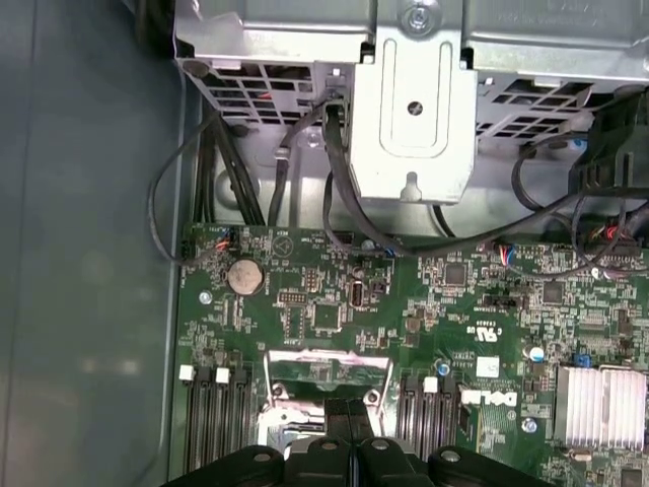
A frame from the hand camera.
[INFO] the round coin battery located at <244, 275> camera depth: 232 millimetres
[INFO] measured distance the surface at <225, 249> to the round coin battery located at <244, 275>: 21 millimetres
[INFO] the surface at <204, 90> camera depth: 197 millimetres
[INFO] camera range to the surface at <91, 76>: 147 millimetres
